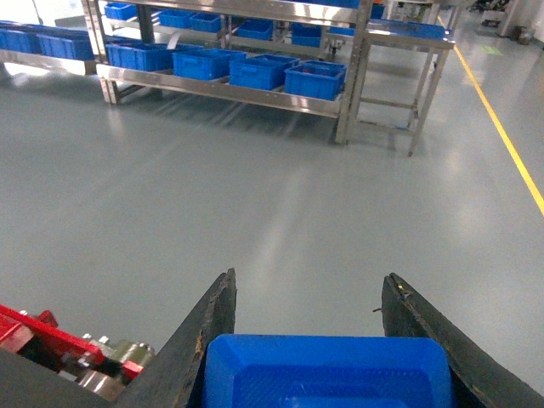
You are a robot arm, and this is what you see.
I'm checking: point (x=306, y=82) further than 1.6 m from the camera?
yes
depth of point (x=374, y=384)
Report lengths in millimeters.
63 mm
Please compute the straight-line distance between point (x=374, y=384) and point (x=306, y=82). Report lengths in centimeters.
242 cm
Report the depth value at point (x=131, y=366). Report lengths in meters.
0.37 m
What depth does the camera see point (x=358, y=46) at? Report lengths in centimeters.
214 cm
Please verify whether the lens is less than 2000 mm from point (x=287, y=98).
no
